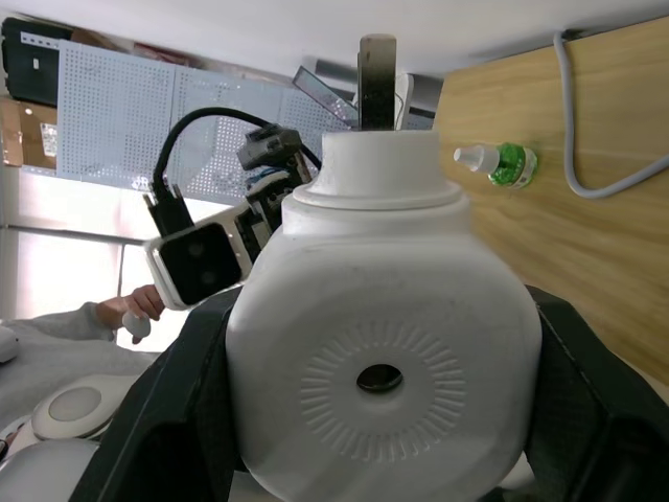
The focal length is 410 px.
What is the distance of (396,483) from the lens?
3.02 inches

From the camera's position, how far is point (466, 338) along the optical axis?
6.9 centimetres

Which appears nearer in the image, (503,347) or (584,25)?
(503,347)

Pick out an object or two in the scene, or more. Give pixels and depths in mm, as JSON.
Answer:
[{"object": "white cap", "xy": [474, 157], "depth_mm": 434}]

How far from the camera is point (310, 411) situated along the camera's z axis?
0.074 metres

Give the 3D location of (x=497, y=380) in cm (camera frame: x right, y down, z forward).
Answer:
(2.8, 2.3, 7.2)

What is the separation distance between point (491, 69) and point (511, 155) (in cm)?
18.1

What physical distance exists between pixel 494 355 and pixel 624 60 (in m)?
0.402

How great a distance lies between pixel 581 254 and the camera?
0.364 m

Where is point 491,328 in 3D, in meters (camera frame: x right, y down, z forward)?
(0.026, 0.014, 0.069)

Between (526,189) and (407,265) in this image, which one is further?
(526,189)

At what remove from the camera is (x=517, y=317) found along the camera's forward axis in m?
0.069

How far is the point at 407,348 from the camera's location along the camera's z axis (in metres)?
0.071

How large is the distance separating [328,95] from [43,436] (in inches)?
40.22

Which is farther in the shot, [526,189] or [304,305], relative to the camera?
[526,189]

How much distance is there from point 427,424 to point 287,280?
0.038 meters

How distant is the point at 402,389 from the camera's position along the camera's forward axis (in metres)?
0.074

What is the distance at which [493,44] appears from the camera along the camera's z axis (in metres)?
0.532
